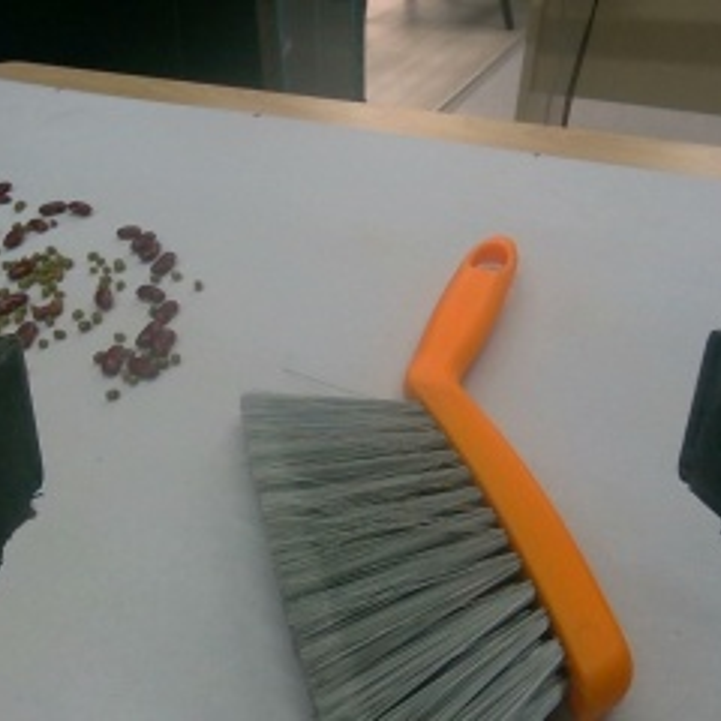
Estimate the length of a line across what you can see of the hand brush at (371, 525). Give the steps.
True span ~ 7.7 cm
Endpoints: (275, 553), (533, 480)
Apparent span = sqrt((533 - 275)**2 + (553 - 480)**2) = 268 px
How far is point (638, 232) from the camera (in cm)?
32.5
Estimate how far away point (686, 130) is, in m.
1.38
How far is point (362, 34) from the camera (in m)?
2.06
